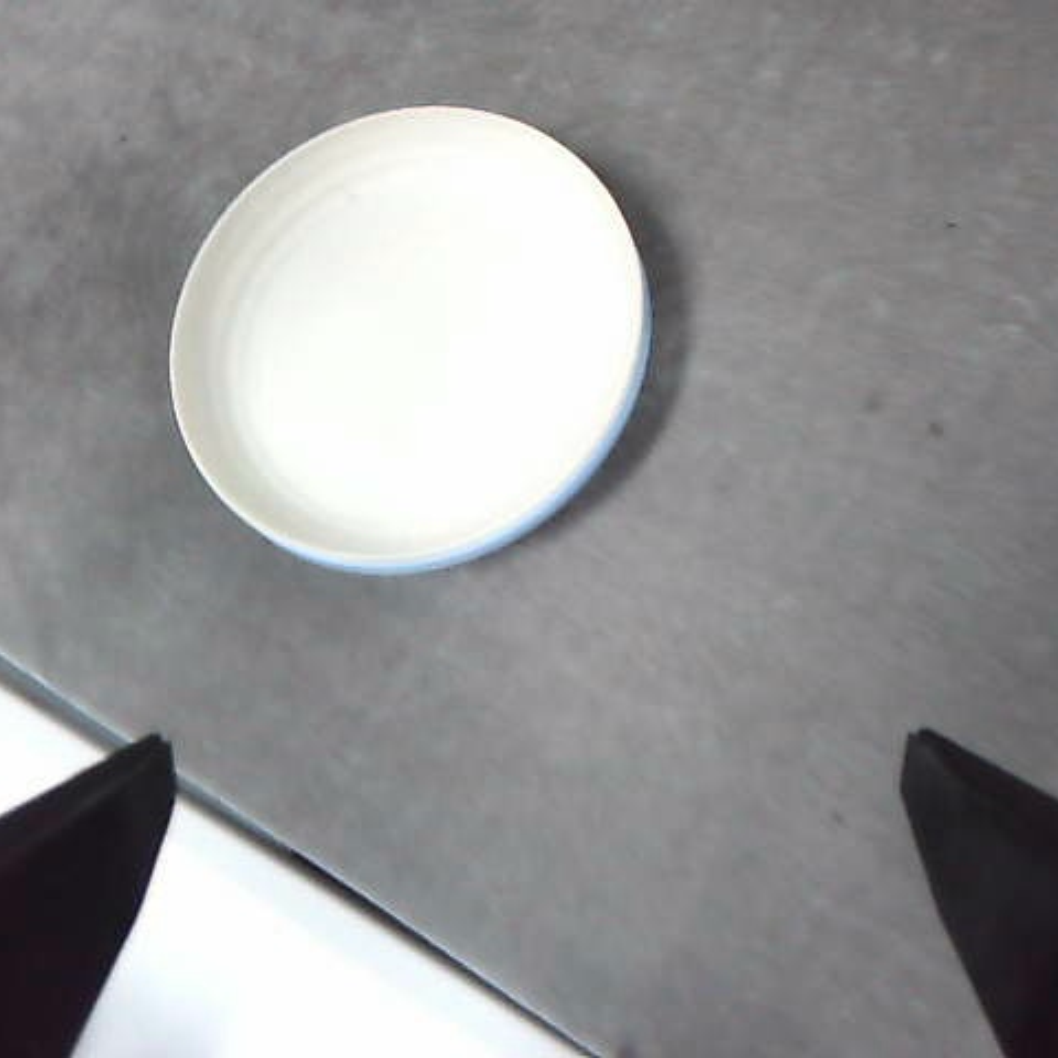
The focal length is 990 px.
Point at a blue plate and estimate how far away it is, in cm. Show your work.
Location: (605, 439)
Opposite edges: (237, 514), (587, 165)
Span in pixels = √((587 − 237)² + (514 − 165)²) = 494 px
Physical span ≈ 20.0 cm
Depth = focal length × physical span / span in pixels = 990 × 20.0 / 494 = 40.1 cm
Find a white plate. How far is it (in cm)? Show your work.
Location: (404, 327)
Opposite edges: (235, 515), (584, 166)
Span in pixels = √((584 − 235)² + (515 − 166)²) = 494 px
Physical span ≈ 20.0 cm
Depth = focal length × physical span / span in pixels = 990 × 20.0 / 494 = 40.1 cm
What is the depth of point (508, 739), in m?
0.379
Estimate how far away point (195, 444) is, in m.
0.413
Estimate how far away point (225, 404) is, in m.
0.431
